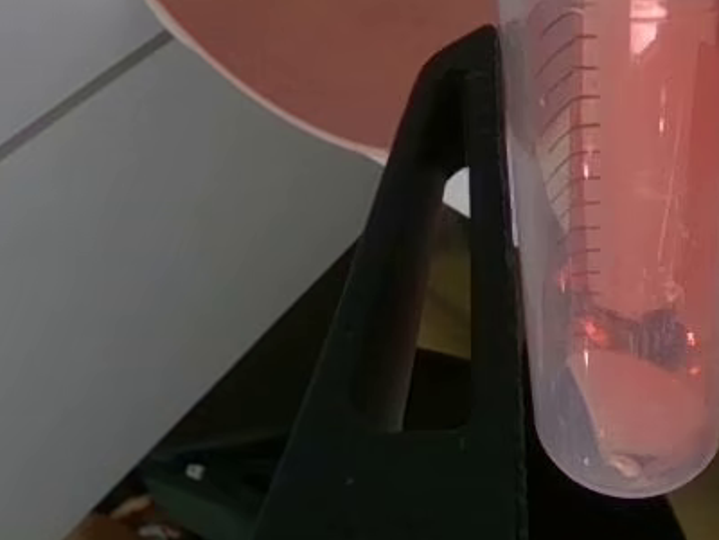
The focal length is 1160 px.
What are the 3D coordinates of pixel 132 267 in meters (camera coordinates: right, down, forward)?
(-0.107, -0.003, 0.589)

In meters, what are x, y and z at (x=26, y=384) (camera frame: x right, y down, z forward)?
(-0.148, 0.049, 0.570)

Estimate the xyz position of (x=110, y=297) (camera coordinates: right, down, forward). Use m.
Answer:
(-0.117, 0.011, 0.593)

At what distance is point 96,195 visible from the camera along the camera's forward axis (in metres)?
0.52

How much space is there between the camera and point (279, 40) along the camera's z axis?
0.30 metres

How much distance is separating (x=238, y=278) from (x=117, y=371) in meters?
0.11

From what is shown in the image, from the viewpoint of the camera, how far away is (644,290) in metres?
0.13

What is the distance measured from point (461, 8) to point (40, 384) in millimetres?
358

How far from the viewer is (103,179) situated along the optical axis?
0.51m

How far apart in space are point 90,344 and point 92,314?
0.02 m

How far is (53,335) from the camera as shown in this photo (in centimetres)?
56.2

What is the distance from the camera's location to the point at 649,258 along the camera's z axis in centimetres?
12.3

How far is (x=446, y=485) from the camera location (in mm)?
79

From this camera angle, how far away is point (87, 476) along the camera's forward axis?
0.72 m

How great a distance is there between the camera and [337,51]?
29.5 centimetres
